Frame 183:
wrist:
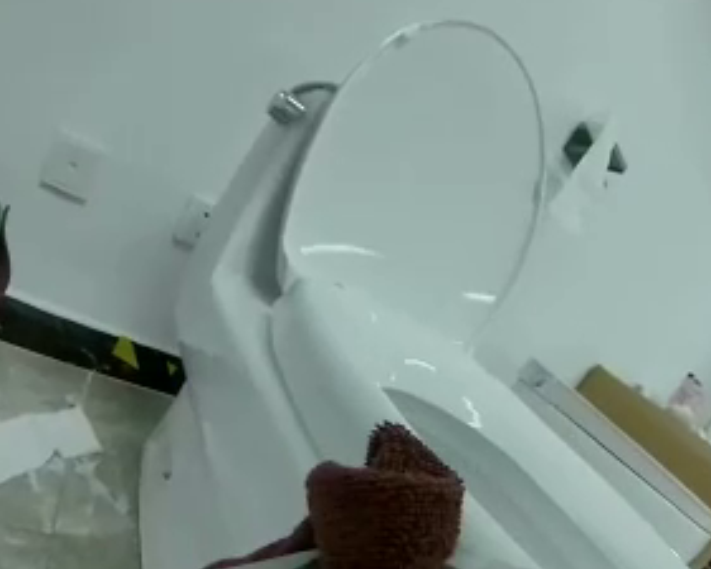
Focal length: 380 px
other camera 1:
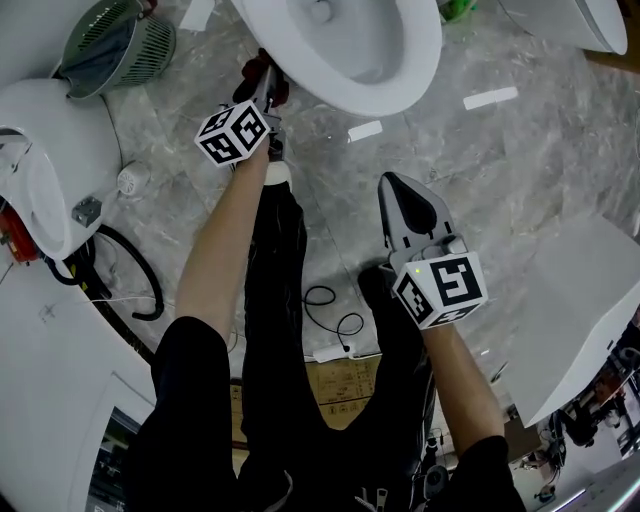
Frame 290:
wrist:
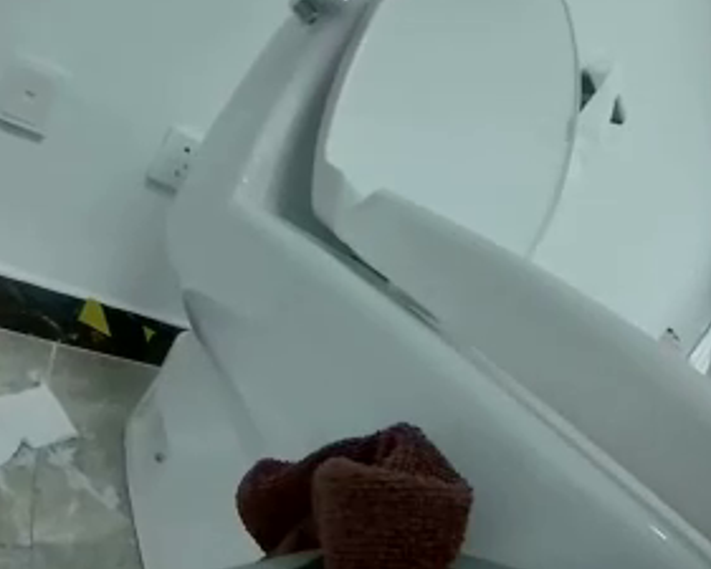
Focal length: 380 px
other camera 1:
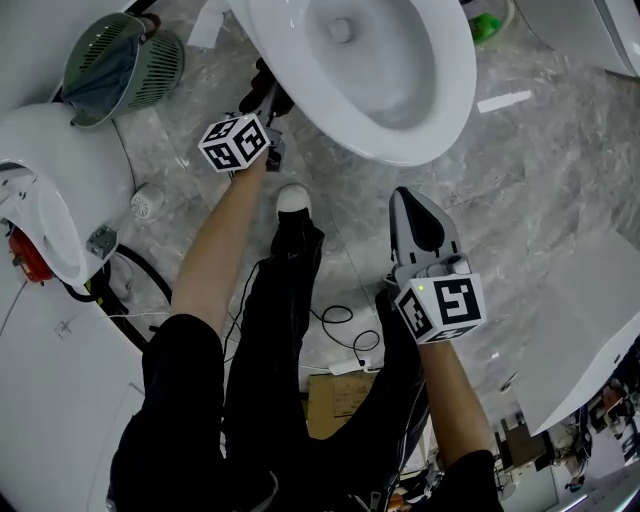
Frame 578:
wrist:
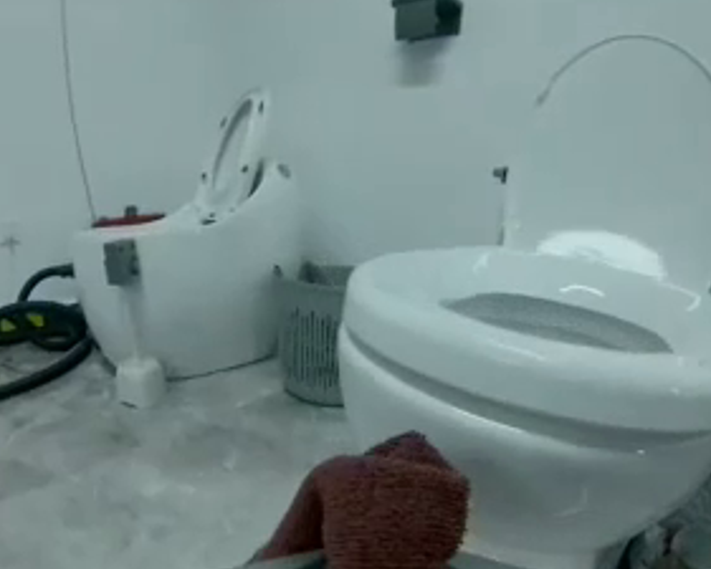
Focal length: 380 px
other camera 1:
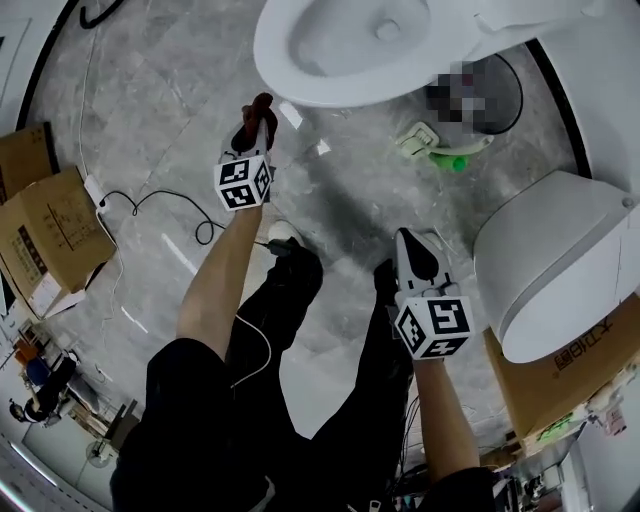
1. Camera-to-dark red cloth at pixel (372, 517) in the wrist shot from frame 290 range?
Close to 7.1 cm.
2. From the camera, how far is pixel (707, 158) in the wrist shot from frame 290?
It's 159.0 cm away.
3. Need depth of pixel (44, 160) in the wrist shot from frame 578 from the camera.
125.3 cm from the camera.
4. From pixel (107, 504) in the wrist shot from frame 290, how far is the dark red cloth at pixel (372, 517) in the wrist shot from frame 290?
Close to 47.6 cm.
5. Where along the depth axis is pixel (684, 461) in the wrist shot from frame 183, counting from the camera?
Depth: 100.2 cm.
